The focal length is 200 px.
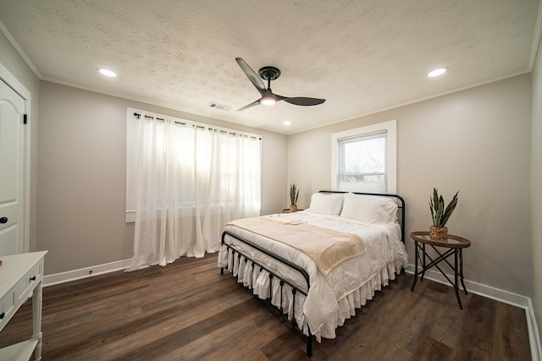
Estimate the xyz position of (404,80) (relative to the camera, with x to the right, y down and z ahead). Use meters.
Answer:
(1.66, -1.25, 2.45)

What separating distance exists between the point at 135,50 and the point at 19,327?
284 centimetres

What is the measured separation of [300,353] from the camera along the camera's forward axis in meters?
1.56

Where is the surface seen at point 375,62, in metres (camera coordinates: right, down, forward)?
(1.12, -1.26, 2.10)

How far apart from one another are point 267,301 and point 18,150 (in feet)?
9.96

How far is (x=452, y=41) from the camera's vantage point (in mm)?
1752

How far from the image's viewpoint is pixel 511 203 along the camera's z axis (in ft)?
7.43

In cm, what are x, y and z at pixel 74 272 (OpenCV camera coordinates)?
(-267, 125, 266)

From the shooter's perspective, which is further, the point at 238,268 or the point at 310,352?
the point at 238,268

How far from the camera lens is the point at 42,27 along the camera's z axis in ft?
5.44

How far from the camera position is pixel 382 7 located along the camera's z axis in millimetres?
1430

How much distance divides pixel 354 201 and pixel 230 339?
2527mm

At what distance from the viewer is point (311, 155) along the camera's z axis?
457 cm

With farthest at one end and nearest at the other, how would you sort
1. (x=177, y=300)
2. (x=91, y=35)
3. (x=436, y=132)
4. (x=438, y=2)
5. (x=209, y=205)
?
(x=209, y=205) > (x=436, y=132) > (x=177, y=300) > (x=91, y=35) > (x=438, y=2)

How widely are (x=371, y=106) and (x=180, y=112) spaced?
331cm

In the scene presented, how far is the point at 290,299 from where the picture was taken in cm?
184

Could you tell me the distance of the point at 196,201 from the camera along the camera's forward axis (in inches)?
142

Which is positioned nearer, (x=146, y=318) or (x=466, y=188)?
(x=146, y=318)

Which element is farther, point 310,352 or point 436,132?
point 436,132

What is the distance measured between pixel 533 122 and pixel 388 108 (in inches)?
62.0

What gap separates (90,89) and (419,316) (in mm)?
4912

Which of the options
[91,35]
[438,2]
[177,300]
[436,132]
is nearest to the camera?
[438,2]

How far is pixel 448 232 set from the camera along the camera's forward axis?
2688 millimetres
